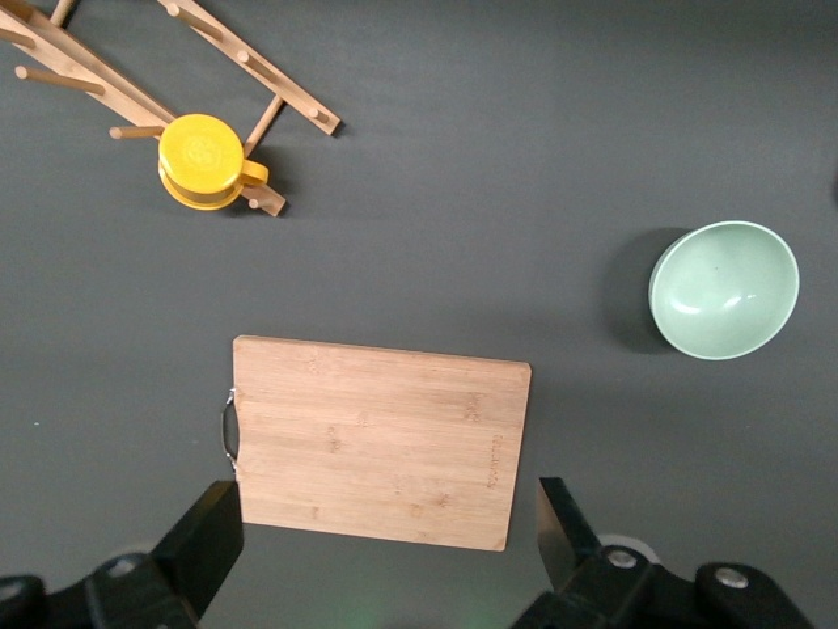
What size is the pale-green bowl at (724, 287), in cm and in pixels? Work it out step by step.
Actual span ≈ 12.8 cm
Edges: (695, 231), (754, 350)
Span in pixels = √((754 - 695)² + (350 - 231)²) = 133 px
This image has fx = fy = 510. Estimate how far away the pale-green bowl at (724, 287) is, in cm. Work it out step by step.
Distance = focal length · actual span / span in pixels = 510 · 12.8 / 133 = 49.1 cm
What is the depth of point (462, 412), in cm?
56.4
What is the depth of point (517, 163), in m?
0.51
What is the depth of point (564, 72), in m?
0.49
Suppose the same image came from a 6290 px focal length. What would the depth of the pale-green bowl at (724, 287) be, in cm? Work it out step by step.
Distance = focal length · actual span / span in pixels = 6290 · 12.8 / 133 = 605.4 cm
